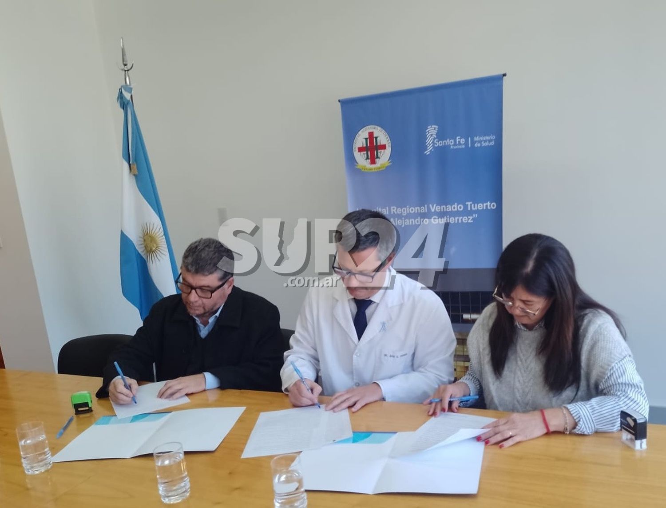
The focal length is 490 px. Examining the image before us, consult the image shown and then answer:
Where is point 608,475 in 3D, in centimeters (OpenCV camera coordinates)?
(63, 50, 112)

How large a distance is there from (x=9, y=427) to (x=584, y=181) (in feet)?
10.3

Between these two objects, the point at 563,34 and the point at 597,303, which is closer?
the point at 597,303

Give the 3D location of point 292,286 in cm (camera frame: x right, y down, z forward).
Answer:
(-32, 25, 389)

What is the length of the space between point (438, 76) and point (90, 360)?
2.64m

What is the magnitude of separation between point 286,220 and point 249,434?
8.08ft

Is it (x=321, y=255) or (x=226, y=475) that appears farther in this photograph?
(x=321, y=255)

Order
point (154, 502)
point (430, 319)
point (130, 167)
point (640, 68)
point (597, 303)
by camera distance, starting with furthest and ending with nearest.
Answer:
1. point (130, 167)
2. point (640, 68)
3. point (430, 319)
4. point (597, 303)
5. point (154, 502)

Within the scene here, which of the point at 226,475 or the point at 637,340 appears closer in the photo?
the point at 226,475

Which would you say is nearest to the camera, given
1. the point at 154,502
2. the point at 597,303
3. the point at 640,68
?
the point at 154,502

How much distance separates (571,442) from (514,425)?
0.47 feet

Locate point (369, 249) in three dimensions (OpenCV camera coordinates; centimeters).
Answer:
(13, -2, 181)

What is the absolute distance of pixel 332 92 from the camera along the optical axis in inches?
137

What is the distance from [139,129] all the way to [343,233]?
214cm

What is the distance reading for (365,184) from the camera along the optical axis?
3223 millimetres

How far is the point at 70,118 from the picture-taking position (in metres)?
3.57

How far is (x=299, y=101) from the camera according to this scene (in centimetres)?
358

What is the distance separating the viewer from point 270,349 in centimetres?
209

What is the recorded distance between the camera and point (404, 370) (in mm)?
1907

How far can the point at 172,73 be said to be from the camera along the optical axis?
3.88 m

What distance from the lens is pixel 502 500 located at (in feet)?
3.48

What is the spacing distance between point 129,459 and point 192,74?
319cm

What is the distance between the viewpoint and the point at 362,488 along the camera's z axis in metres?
1.14
